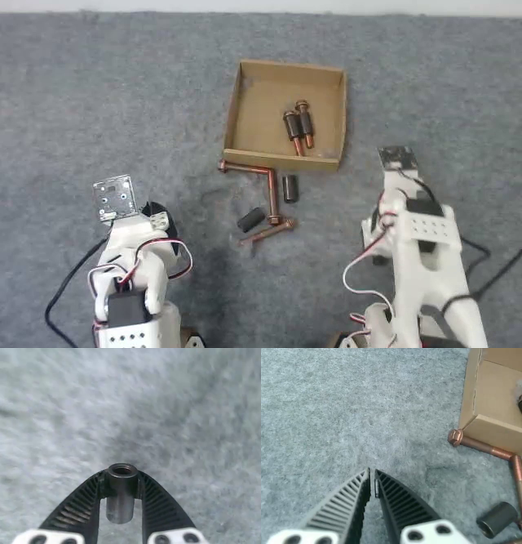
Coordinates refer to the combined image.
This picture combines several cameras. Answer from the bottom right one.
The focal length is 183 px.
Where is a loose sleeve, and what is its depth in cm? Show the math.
Location: (497, 523)
Endpoints: (481, 530), (514, 507)
Size in the image = √((514 − 481)² + (530 − 507)²) = 40 px
Physical size ≈ 3.6 cm
Distance from the camera = focal length × physical size ÷ size in the image = 183 × 3.6 ÷ 40 = 16.5 cm
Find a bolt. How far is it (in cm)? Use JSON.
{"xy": [481, 446], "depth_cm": 20.1}
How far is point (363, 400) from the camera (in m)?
0.210
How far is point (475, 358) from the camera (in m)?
0.237
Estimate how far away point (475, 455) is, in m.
0.201
